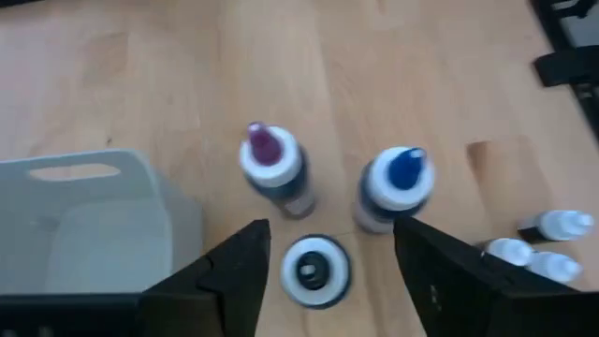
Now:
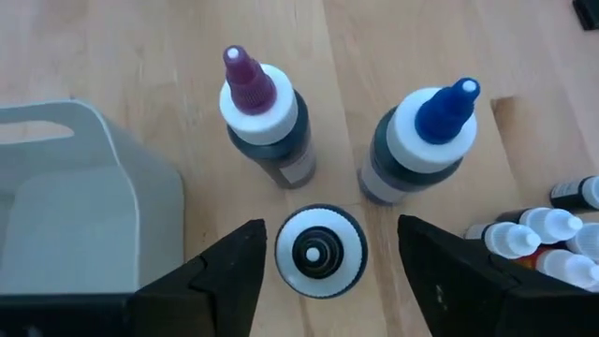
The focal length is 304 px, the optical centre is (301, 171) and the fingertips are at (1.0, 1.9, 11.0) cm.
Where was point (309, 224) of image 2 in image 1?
[307, 249]
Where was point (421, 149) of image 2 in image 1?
[391, 193]
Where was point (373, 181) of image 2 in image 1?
[361, 214]
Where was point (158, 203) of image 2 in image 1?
[184, 229]
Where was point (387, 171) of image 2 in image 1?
[369, 208]
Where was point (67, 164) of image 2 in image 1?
[108, 196]
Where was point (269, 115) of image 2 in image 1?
[278, 166]
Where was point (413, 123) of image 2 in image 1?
[383, 174]
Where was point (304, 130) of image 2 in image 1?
[305, 175]
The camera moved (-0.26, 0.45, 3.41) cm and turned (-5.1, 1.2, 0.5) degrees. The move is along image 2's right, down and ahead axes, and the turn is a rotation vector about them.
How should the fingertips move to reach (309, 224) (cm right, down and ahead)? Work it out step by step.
In image 1: (307, 249)
Lens distortion: small
Without the rotation = (307, 249) rotated by (5.1, -1.2, -0.5) degrees = (301, 221)
Disparity in x = 301 - 309 = -8 px, too small to triangulate
Depth by eye ≈ 9.0 cm
Right of the camera = (x - centre x) * depth / focal length = (309 - 301) * 9.0 / 304 = 0.2 cm
Down from the camera = (y - centre y) * depth / focal length = (224 - 171) * 9.0 / 304 = 1.6 cm
From the fingertips = (right, down, depth) - fingertips = (0.2, 1.6, 9.0) - (1.0, 1.9, 11.0) = (-0.8, -0.3, -2.0) cm
Between the fingers? yes
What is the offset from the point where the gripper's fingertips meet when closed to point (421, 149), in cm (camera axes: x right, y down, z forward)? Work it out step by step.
In image 1: (391, 193)
Lens distortion: small
Without the rotation = (391, 193) rotated by (5.1, -1.2, -0.5) degrees = (384, 165)
Disparity in x = 384 - 421 = -37 px
Pixels from centre = 384 - 301 = 83 px
Depth = (focal length * move right - pixels from centre * move ahead) / disparity = (304 * (-0.26) - 83 * 3.41) / (-37) = (-79.04 - 283.03) / (-37) = -362.07 / (-37) = 9.8 cm
Right of the camera = (x - centre x) * depth / focal length = (421 - 301) * 9.8 / 304 = 3.9 cm
Down from the camera = (y - centre y) * depth / focal length = (149 - 171) * 9.8 / 304 = -0.7 cm
From the fingertips = (right, down, depth) - fingertips = (3.9, -0.7, 9.8) - (1.0, 1.9, 11.0) = (2.9, -2.6, -1.2) cm
Between the fingers? no
